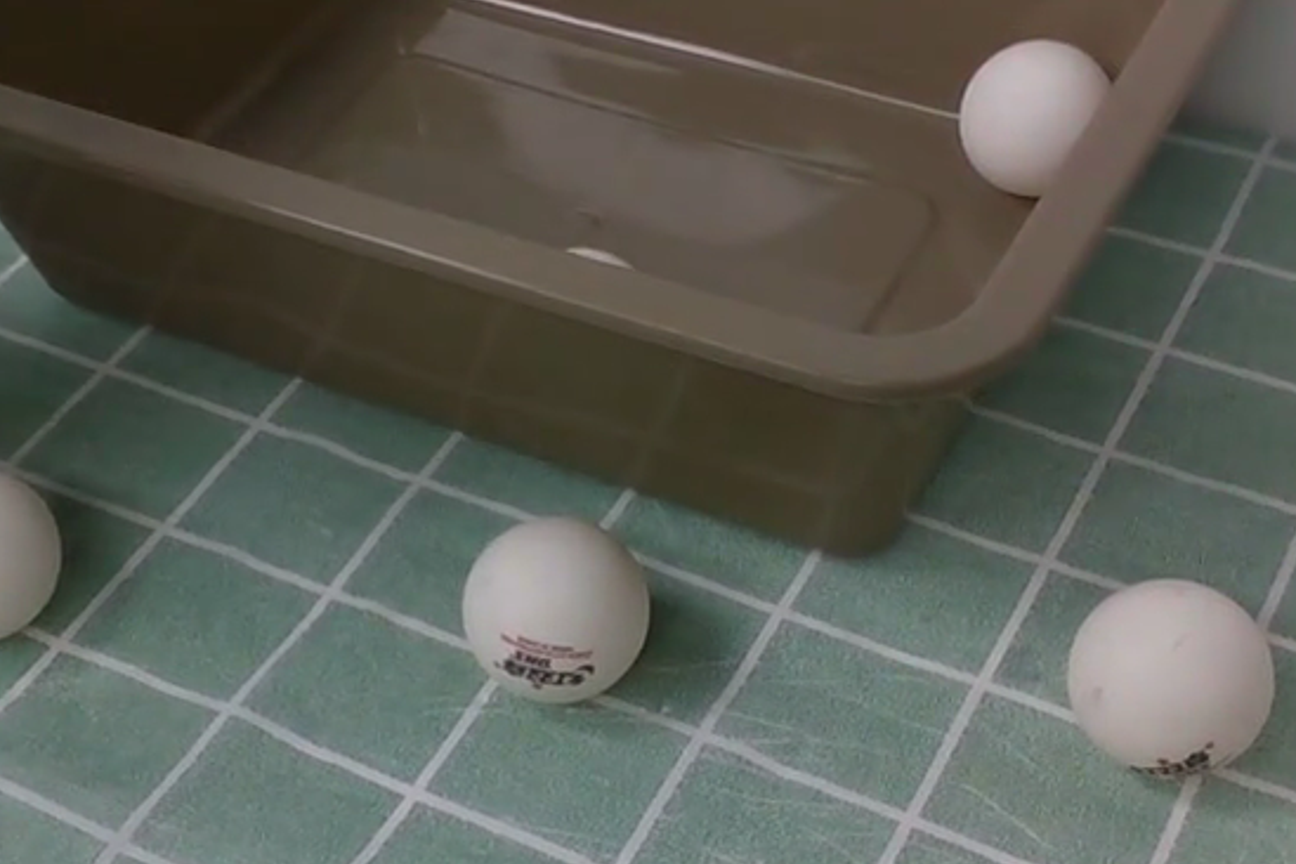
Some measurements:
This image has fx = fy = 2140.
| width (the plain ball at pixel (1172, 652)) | 40 millimeters. |
